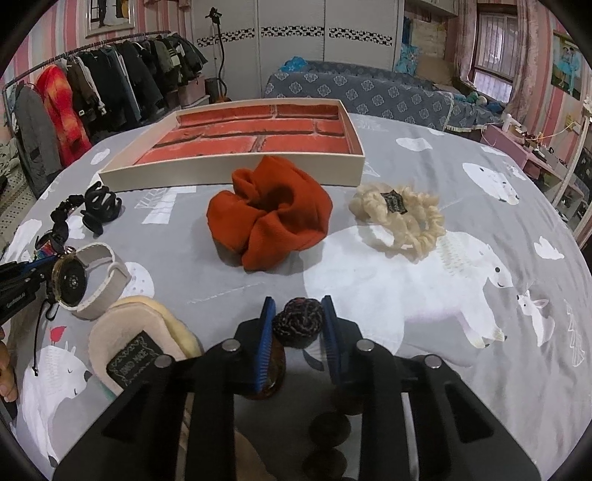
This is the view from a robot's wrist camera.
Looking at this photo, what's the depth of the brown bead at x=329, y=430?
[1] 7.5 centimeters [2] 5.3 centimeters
[1] 7.5 centimeters
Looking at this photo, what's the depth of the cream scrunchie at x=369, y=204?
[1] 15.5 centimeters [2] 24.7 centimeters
[1] 15.5 centimeters
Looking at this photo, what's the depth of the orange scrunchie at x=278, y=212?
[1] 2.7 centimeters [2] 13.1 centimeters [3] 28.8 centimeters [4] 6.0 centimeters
[2] 13.1 centimeters
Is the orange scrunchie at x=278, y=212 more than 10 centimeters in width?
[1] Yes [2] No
[2] No
